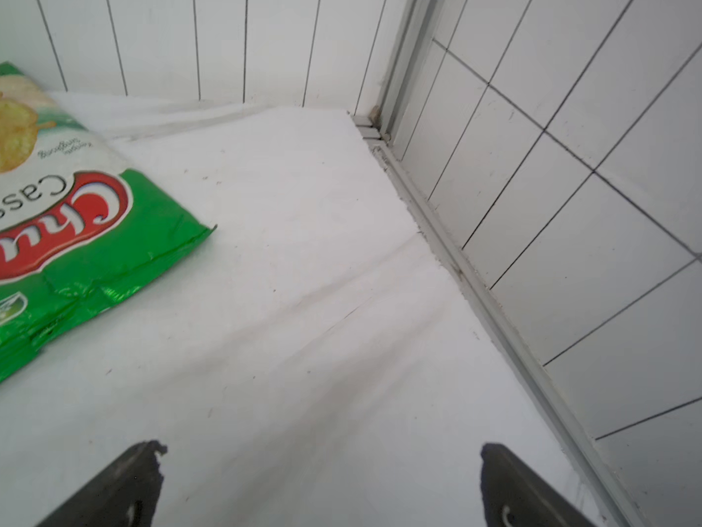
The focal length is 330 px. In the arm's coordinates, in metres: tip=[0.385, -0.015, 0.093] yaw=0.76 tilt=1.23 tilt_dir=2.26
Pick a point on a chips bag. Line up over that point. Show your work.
Chips bag: pixel (14, 228)
Going straight down, the gripper lands at: (288, 517)
Offset right in the image ≈ -0.179 m
Offset up in the image ≈ 0.125 m
Image right, in the arm's axes = (cos(yaw), sin(yaw)) = (cos(0.76), sin(0.76)) = (0.725, 0.689)
Image up, in the arm's axes = (-sin(yaw), cos(yaw)) = (-0.689, 0.725)
Move = offset right × image right + offset up × image up = -0.179 × (0.725, 0.689) + 0.125 × (-0.689, 0.725) = (-0.216, -0.033) m
New position = tip + move = (0.385, -0.015) + (-0.216, -0.033) = (0.169, -0.048) m
Length of the move = √((-0.216)² + (-0.033)²) = 0.219 m
Lined up to begin with (within 0.02 m)? 0.219 ≥ 0.02, so no
